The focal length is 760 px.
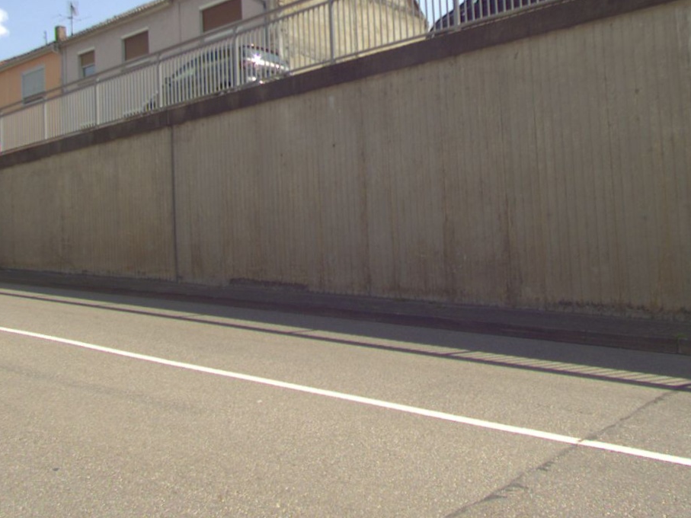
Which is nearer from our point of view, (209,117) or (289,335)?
(289,335)

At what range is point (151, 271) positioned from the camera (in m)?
15.8

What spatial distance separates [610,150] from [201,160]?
8106 mm

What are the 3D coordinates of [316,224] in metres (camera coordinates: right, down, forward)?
(-0.49, -0.57, 12.74)

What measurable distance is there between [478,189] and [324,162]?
2.96 meters

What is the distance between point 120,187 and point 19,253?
4769 millimetres

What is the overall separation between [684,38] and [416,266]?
4.73 metres

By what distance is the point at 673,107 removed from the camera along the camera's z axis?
29.3 feet

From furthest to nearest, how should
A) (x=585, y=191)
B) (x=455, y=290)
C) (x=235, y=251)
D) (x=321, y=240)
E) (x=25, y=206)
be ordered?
(x=25, y=206), (x=235, y=251), (x=321, y=240), (x=455, y=290), (x=585, y=191)

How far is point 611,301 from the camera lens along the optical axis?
9.54 metres

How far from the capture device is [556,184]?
32.7 ft

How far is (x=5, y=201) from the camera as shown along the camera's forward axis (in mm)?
20009

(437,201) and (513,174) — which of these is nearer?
(513,174)

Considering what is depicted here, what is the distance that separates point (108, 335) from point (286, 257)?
3.89 meters

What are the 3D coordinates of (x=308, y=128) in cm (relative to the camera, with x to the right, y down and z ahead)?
(-63, -217, 1281)

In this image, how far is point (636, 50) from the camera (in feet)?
30.2

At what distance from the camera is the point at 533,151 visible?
1013 centimetres

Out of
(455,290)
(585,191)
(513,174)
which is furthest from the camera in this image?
(455,290)

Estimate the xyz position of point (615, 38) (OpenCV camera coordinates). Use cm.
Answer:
(336, -267, 933)

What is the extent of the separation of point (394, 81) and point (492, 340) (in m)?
4.36

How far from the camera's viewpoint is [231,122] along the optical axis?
554 inches

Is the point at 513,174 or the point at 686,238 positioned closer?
the point at 686,238

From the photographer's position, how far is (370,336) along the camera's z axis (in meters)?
9.97
